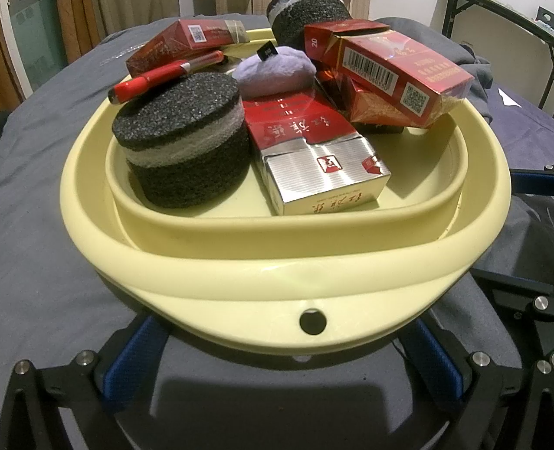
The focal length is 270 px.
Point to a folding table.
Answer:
[517,19]

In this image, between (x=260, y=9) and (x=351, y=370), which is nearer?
(x=351, y=370)

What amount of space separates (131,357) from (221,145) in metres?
0.098

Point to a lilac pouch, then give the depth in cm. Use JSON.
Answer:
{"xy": [274, 70], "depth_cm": 14.5}

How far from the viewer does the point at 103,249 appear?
0.084 m

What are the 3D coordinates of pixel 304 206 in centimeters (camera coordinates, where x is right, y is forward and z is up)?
(1.3, 12.2, 0.9)

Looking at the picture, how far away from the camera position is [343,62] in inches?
5.00

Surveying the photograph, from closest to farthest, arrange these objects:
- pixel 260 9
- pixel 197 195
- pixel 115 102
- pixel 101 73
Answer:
pixel 115 102 < pixel 197 195 < pixel 101 73 < pixel 260 9

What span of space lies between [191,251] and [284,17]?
18.3 cm

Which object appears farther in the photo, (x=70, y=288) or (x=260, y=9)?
(x=260, y=9)

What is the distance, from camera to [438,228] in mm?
105

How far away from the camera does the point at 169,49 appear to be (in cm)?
12.8

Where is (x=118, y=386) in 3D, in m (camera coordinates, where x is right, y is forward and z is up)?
(-0.050, 0.062, -0.050)

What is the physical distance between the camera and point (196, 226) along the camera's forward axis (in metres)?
0.107

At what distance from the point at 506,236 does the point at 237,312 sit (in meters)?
0.162

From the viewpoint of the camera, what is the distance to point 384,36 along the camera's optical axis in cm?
12.7

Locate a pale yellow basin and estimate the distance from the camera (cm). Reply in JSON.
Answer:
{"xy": [286, 275], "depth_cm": 7.3}

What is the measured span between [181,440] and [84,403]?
4.9 cm

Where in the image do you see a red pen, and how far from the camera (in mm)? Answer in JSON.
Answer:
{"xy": [163, 76], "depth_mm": 115}

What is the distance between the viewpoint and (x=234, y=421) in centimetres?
8.1

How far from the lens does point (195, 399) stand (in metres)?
0.086
